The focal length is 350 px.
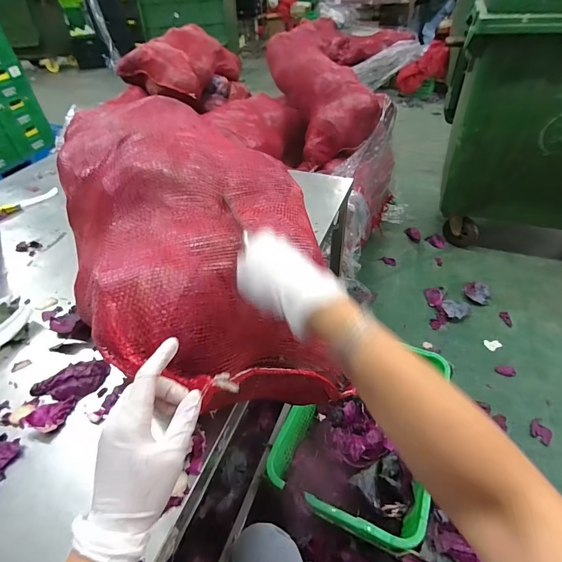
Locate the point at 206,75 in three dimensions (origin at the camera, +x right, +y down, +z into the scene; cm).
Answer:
(-40.2, -111.2, 188.2)

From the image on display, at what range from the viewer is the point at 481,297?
1.674 meters

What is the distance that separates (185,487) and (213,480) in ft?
2.608

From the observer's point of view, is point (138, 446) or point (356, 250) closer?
point (138, 446)

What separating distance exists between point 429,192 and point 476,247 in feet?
2.335

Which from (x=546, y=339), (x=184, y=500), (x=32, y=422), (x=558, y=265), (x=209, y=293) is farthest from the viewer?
(x=558, y=265)

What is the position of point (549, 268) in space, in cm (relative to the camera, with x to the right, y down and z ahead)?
(132.6, -6.3, 172.2)

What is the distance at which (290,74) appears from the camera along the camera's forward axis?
1719 mm

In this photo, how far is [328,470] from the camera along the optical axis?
3.493 feet

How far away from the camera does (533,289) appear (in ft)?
5.186

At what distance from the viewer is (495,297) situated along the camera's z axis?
1.633m

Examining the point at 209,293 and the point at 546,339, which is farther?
the point at 546,339

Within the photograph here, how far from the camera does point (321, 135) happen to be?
1.520 meters

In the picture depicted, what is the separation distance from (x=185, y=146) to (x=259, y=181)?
118mm

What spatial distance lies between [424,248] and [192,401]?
193.9cm

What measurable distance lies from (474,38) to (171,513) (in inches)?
70.97

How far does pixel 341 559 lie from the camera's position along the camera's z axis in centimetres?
91.5

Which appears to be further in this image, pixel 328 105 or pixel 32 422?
pixel 328 105

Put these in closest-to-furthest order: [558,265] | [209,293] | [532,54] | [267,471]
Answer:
[209,293] < [267,471] < [532,54] < [558,265]

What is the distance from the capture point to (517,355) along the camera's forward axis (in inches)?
54.94

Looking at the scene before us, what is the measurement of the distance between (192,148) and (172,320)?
0.927ft

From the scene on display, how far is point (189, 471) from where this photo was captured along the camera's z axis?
1.543ft

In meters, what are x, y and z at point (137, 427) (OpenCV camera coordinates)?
(-0.113, 0.116, 0.276)
